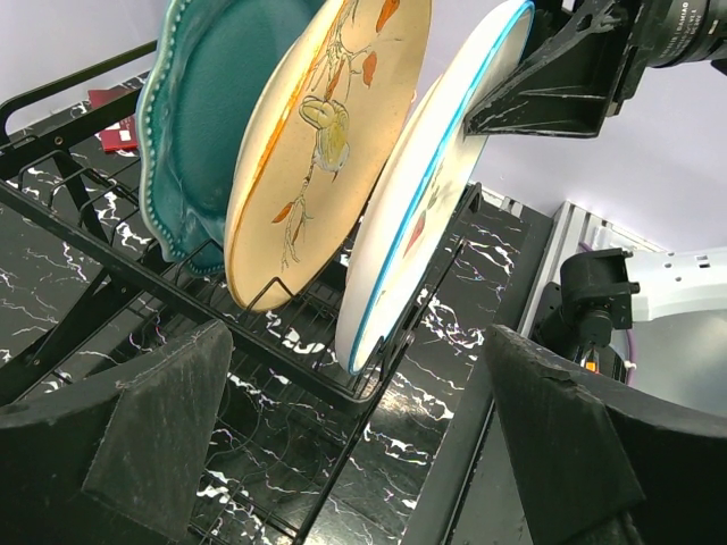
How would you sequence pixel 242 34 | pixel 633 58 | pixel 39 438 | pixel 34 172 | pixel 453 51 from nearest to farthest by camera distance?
pixel 39 438, pixel 242 34, pixel 633 58, pixel 34 172, pixel 453 51

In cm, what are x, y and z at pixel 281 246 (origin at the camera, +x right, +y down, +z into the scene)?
(-5.0, -1.8, 26.3)

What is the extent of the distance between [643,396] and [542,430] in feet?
0.081

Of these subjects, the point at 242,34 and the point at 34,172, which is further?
the point at 34,172

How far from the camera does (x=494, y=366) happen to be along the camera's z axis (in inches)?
5.54

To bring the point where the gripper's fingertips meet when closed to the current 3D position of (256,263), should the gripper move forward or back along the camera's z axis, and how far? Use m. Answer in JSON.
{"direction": "forward", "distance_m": 0.074}

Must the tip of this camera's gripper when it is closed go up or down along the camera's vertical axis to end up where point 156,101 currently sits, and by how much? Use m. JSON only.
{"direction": "up", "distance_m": 0.088}

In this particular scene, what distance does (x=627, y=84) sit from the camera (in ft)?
0.831

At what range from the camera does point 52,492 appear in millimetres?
64

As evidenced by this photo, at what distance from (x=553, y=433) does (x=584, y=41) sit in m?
0.228

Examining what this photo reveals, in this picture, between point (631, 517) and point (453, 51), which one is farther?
point (453, 51)

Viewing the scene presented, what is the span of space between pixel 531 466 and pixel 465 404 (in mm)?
416

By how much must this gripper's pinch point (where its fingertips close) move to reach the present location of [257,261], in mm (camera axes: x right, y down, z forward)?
(-53, -27, 76)

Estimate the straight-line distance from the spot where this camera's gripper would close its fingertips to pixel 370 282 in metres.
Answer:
0.022

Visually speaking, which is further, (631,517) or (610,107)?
(610,107)

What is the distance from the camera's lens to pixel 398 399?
0.489m

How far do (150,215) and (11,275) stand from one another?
0.411 metres

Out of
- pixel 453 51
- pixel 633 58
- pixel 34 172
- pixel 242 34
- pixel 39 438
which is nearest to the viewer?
pixel 39 438

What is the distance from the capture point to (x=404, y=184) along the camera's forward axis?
0.150 meters

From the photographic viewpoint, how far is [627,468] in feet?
0.235

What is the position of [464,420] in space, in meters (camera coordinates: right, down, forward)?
(0.111, 0.162, 0.496)

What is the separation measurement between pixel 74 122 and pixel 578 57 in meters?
0.317

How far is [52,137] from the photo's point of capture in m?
0.282

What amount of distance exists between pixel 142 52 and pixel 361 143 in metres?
0.171

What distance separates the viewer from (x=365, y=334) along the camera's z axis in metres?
0.187

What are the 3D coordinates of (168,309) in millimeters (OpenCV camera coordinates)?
(-222, 37, 499)

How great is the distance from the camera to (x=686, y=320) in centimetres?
67.3
